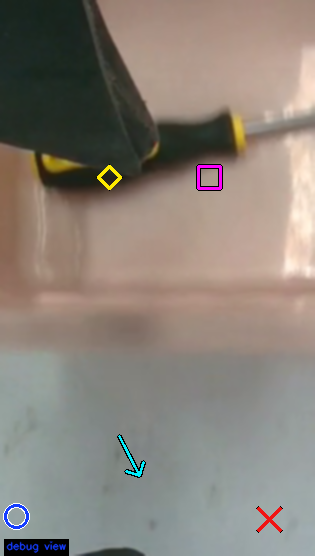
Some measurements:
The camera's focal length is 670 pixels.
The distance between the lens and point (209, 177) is 345 mm.
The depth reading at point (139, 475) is 343 mm.
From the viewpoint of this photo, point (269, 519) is 331 mm away.
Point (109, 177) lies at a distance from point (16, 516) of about 185 mm.
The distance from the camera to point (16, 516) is 352 mm.
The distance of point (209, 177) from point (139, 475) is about 158 mm.
